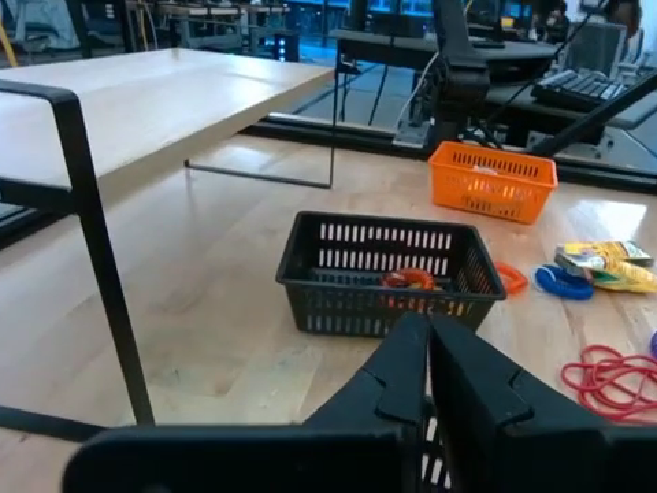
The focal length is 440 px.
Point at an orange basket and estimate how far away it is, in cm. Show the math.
Position in the image: (493, 182)
Endpoints: (431, 171), (549, 193)
Span in the image = sqrt((549 - 431)^2 + (193 - 171)^2) = 120 px
True span ≈ 14.2 cm
Depth = focal length * true span / span in the image = 440 * 14.2 / 120 = 52.1 cm
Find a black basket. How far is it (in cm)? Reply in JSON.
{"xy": [344, 248], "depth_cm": 39.2}
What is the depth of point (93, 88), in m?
0.306
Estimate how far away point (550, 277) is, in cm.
41.9
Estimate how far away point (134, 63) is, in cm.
40.2
